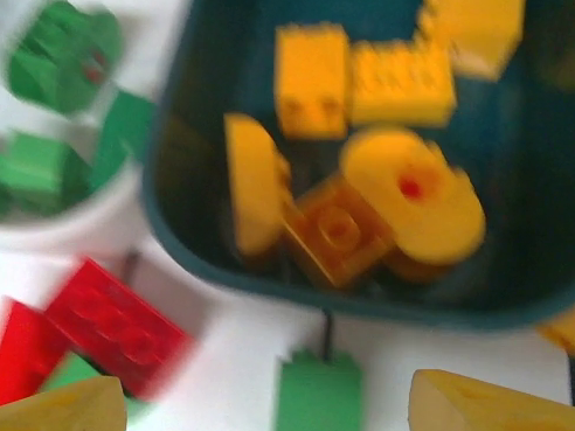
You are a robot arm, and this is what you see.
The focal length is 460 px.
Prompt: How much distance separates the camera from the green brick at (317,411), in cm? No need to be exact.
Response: 16

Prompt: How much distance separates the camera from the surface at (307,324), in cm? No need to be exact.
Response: 21

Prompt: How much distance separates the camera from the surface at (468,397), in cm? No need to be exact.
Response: 8

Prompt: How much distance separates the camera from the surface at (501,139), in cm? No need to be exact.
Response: 23

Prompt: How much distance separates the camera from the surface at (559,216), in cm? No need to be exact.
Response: 18

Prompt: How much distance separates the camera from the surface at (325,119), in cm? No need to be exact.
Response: 23

